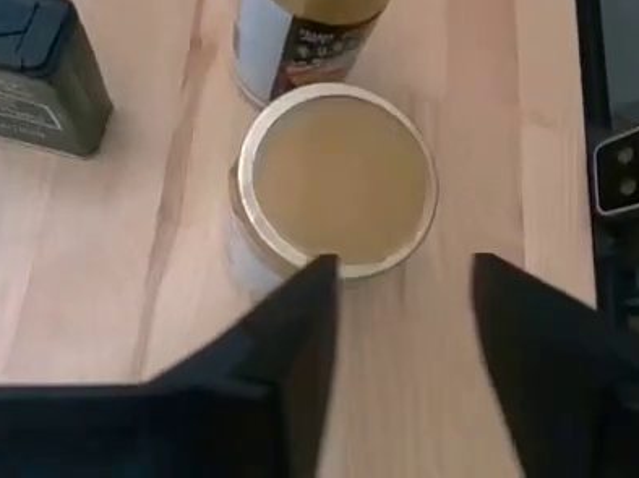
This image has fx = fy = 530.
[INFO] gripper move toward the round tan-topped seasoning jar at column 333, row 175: Left 1.5 cm, then up 0.8 cm, then forward 4.6 cm
